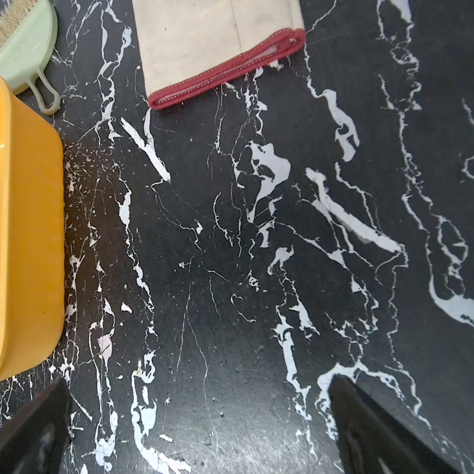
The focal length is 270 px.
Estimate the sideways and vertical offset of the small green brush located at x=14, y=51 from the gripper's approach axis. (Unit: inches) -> Left by 8.7 inches, up by 5.2 inches
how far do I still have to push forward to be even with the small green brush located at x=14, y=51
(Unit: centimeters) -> 30.1 centimeters
